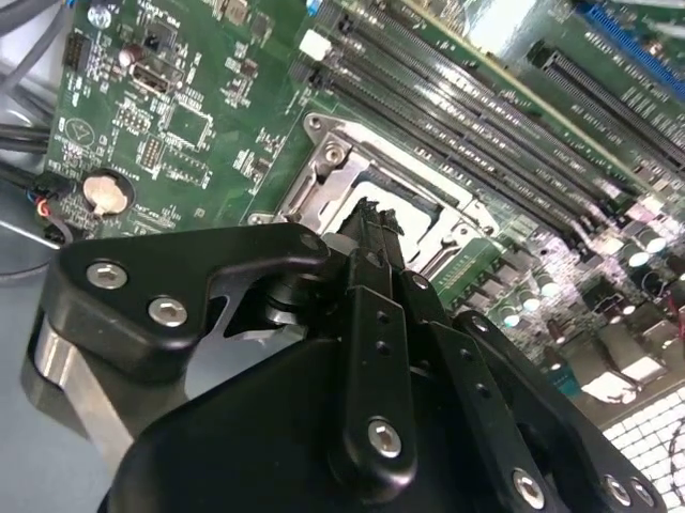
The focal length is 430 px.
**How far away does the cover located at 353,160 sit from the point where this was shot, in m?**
0.176 m

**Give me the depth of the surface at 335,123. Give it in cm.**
17.3 cm

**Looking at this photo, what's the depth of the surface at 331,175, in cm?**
18.0 cm

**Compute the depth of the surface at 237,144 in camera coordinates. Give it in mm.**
182 mm

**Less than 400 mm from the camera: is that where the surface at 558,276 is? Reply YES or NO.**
YES

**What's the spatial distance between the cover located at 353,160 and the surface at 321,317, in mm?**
87 mm

